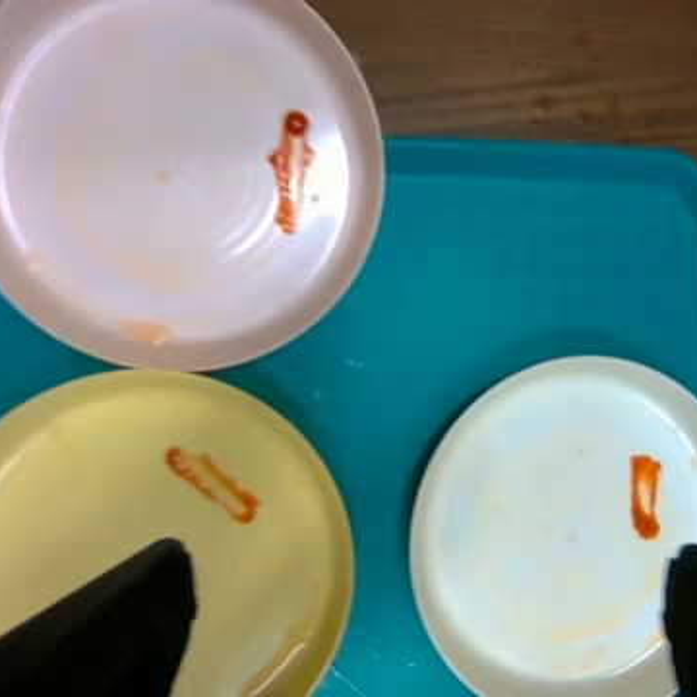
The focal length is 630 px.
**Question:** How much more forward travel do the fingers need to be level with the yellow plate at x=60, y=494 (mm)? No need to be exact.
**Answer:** About 160 millimeters

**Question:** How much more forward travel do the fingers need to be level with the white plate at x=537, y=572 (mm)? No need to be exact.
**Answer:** About 176 millimeters

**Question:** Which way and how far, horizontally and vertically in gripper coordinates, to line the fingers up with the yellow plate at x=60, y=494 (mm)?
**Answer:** 171 millimeters to the left, then 116 millimeters down

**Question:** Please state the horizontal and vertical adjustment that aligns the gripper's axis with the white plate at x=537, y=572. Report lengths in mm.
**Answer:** 56 millimeters to the right, then 179 millimeters down

